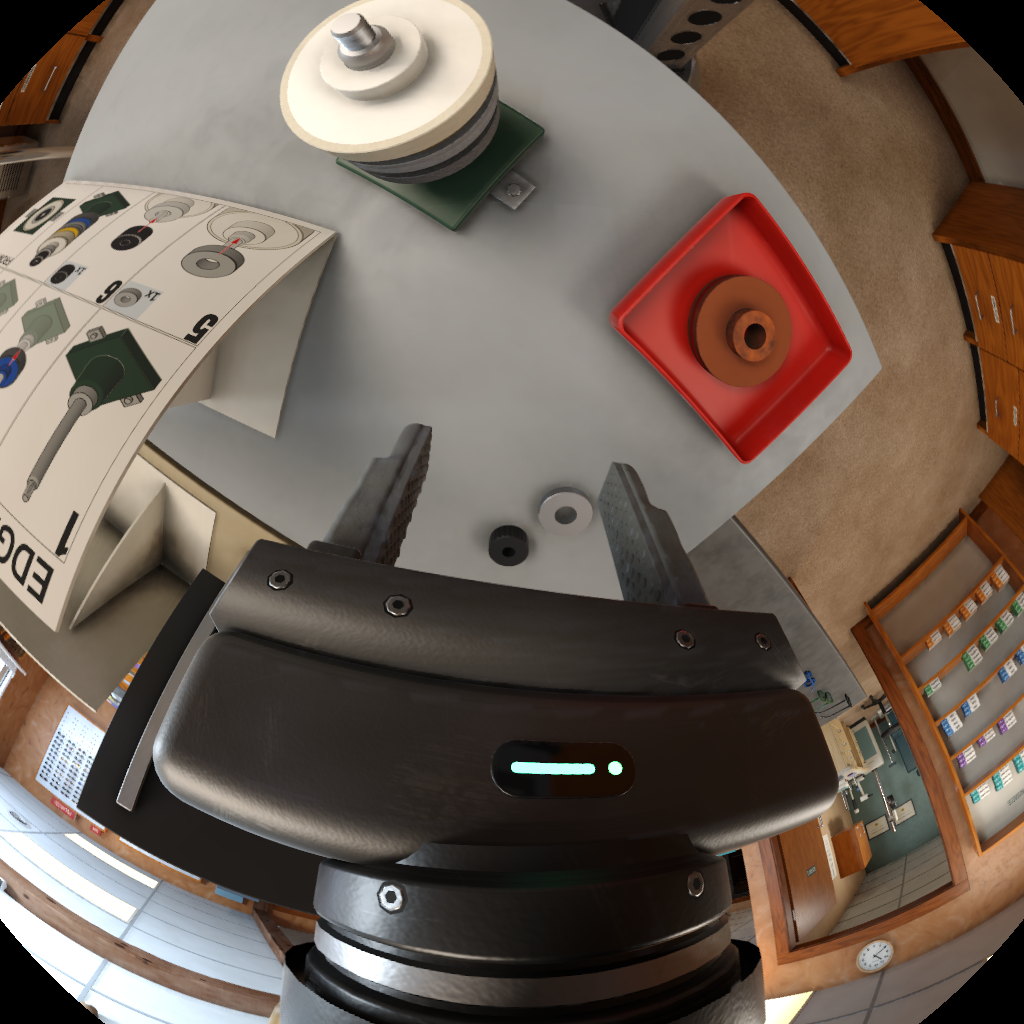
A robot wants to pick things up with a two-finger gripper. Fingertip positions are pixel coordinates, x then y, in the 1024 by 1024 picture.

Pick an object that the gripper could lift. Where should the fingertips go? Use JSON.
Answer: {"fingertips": [[527, 516], [602, 502]]}

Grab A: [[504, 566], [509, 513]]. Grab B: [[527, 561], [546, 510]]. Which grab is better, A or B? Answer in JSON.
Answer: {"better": "A", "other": "slips"}

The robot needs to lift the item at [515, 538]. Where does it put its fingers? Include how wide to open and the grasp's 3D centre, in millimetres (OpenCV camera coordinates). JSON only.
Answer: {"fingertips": [[478, 540], [538, 542]], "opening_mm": 58, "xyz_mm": [-3, 29, 382]}

